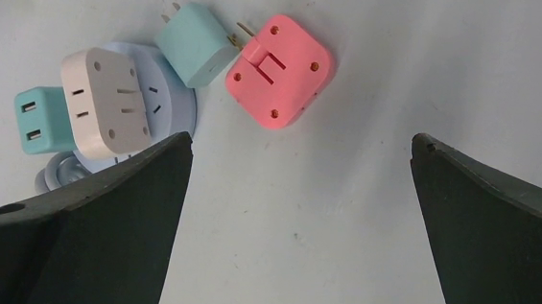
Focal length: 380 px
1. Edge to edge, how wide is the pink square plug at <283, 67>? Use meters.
0.057
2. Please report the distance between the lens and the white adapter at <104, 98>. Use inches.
8.3
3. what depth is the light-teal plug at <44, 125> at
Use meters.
0.226
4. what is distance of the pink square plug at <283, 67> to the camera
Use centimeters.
24.0
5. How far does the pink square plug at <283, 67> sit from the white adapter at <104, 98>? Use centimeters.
10.6
